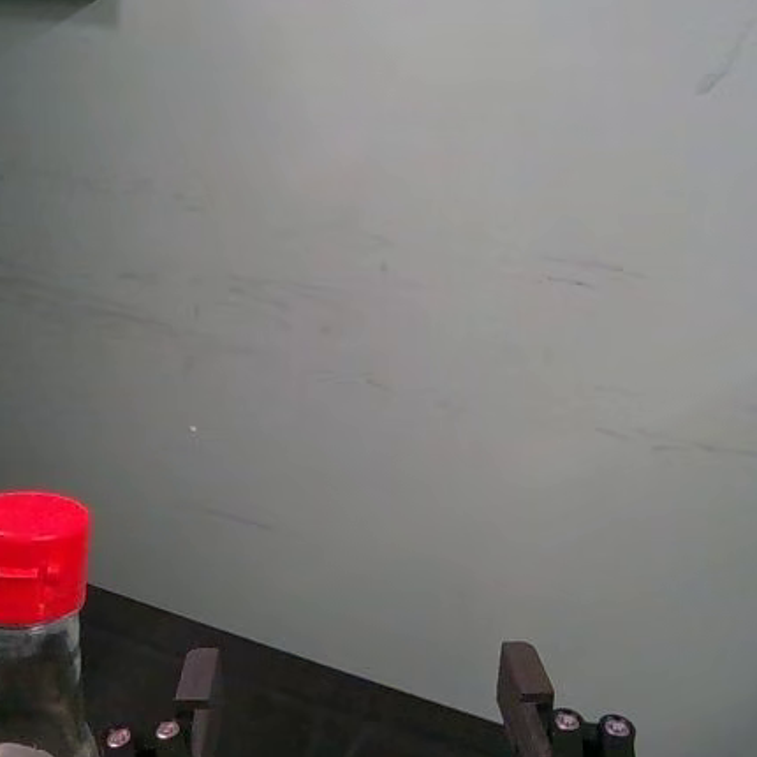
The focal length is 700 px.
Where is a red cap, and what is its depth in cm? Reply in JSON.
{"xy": [22, 578], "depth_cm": 15.1}
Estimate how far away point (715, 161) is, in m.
0.572
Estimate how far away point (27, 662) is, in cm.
15.7
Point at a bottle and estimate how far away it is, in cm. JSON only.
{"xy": [9, 756], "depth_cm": 16.0}
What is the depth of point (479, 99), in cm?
61.9
